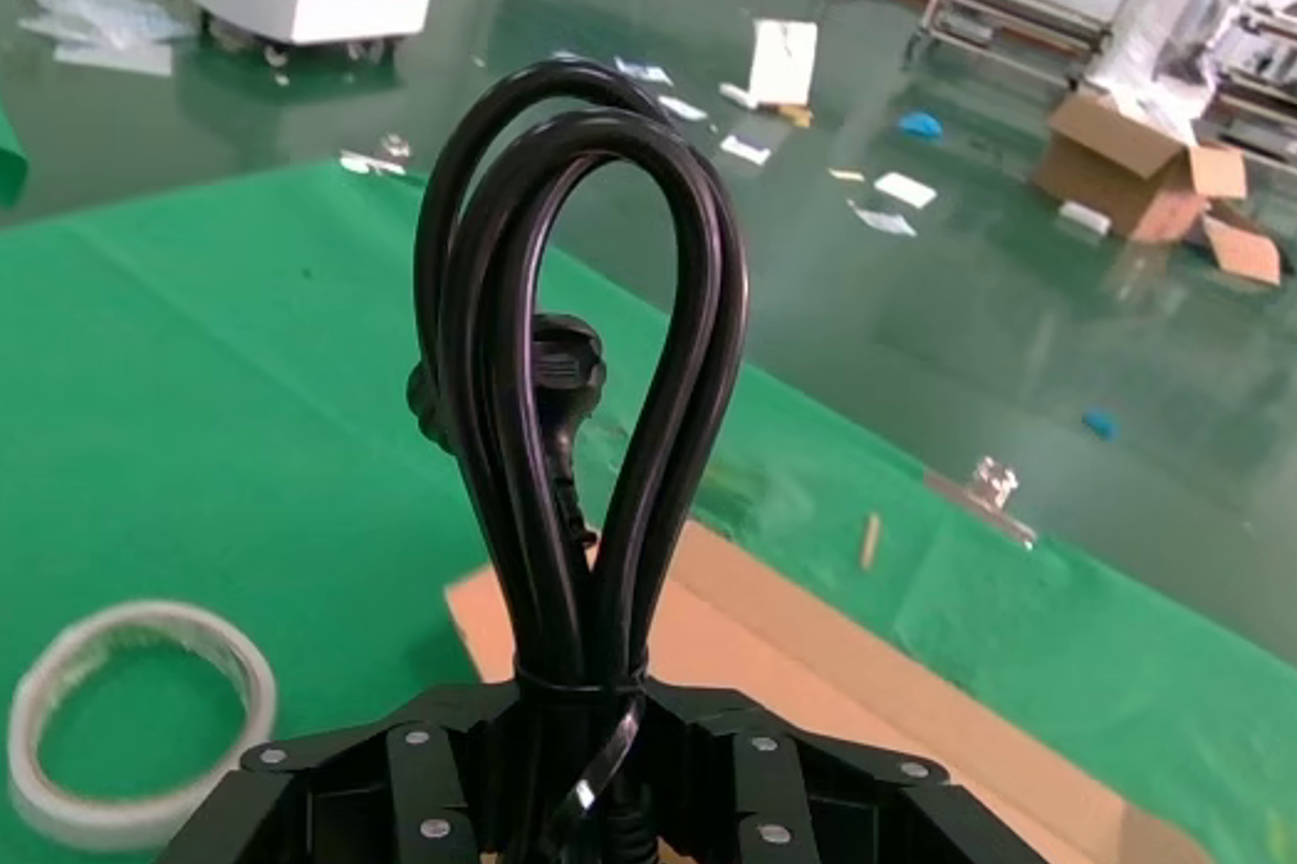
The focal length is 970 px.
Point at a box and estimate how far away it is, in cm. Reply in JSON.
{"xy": [1117, 167], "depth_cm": 364.6}
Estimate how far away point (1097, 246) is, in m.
3.731
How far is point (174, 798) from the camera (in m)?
0.324
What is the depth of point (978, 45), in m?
6.241
